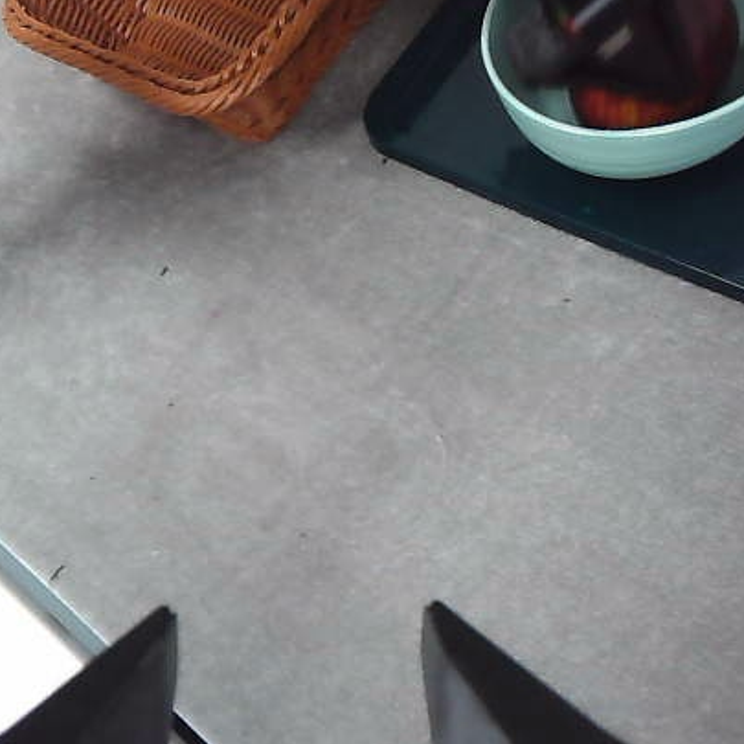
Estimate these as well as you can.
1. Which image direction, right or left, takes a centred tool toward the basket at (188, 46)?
Left
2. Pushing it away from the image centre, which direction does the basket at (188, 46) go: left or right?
Left
